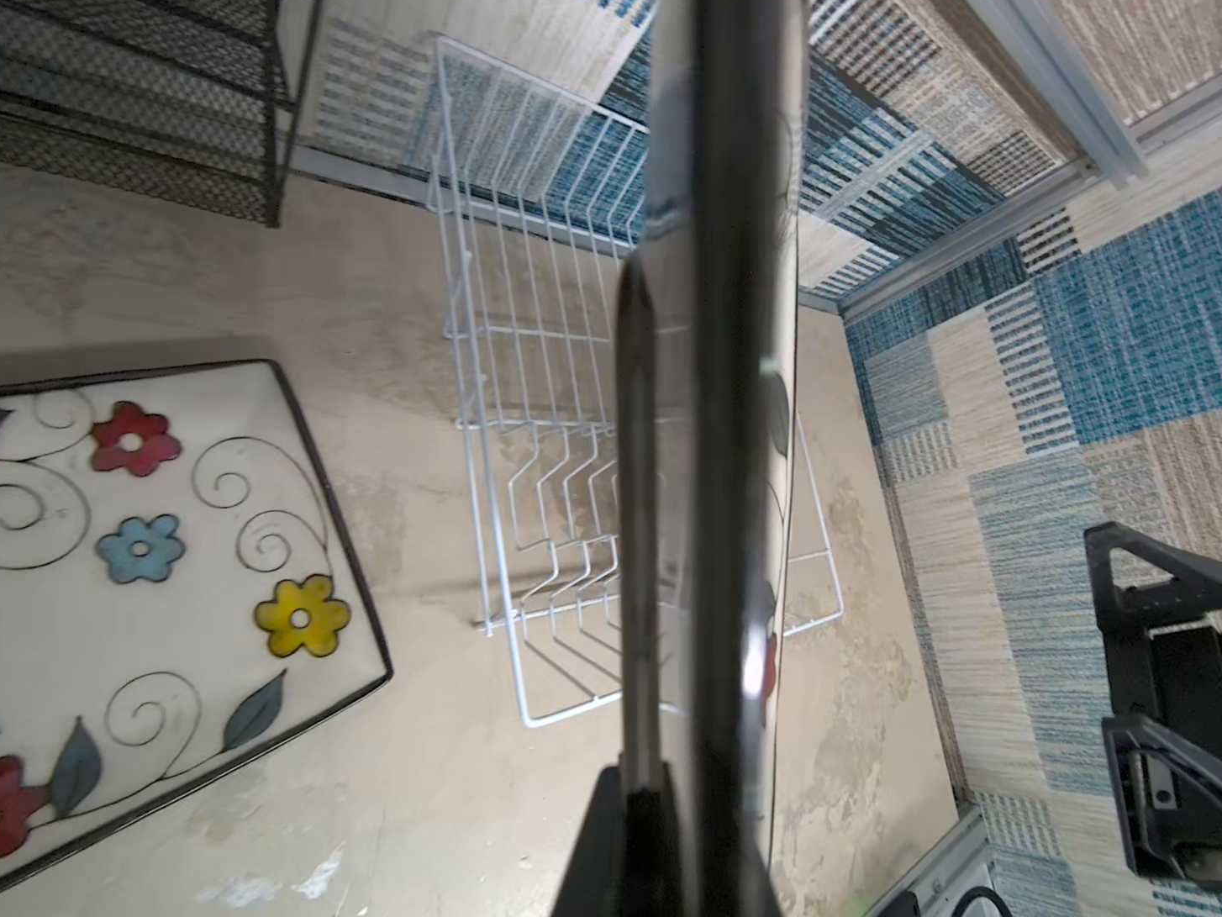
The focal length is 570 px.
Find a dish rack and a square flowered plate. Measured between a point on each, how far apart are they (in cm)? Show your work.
Dish rack: at (539, 159), depth ≈ 51.2 cm
Square flowered plate: at (141, 624), depth ≈ 29.7 cm
Difference in the image plane ≈ 37.8 cm
Depth difference = 51.2 - 29.7 = 21.5 cm
Total distance = sqrt(difference in the image plane^2 + depth difference^2) = sqrt(37.8^2 + 21.5^2) = 43.5 cm
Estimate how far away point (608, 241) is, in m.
0.60
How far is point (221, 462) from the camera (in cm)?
33.6
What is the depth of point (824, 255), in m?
0.79
